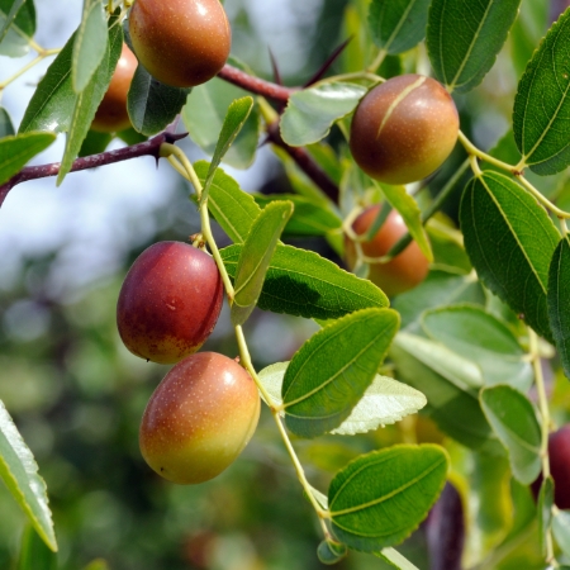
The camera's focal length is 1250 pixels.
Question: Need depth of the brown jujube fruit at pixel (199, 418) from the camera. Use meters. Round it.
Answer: 0.22

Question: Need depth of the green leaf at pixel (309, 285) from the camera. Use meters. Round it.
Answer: 0.24

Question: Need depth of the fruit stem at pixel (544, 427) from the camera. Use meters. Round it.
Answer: 0.30

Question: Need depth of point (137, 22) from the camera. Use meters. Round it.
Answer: 0.24

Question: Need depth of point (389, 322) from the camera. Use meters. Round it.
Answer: 0.21

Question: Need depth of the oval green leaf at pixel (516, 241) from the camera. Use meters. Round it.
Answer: 0.26

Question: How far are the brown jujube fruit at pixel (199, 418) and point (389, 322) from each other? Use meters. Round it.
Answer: 0.04

